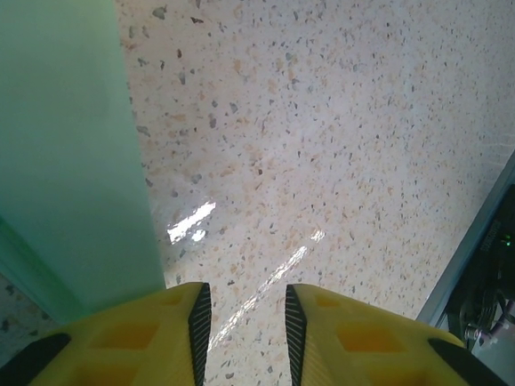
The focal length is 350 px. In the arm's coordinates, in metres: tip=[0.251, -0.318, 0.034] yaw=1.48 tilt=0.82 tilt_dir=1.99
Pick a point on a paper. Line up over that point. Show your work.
Paper: pixel (48, 137)
Going straight down, the gripper lands at: (195, 271)
Error right in the picture ≈ -0.040 m
Error up in the picture ≈ 0.044 m
Picture right, in the arm's axes = (cos(yaw), sin(yaw)) = (cos(1.48), sin(1.48)) = (0.091, 0.996)
Picture up, in the arm's axes = (-sin(yaw), cos(yaw)) = (-0.996, 0.091)
Move = error right × picture right + error up × picture up = -0.040 × (0.091, 0.996) + 0.044 × (-0.996, 0.091) = (-0.047, -0.036) m
Goal = tip + move = (0.251, -0.318) + (-0.047, -0.036) = (0.204, -0.354) m
Distance to move = √((-0.047)² + (-0.036)²) = 0.059 m
Lined up before moving (within 0.02 m)? 0.059 ≥ 0.02, so no
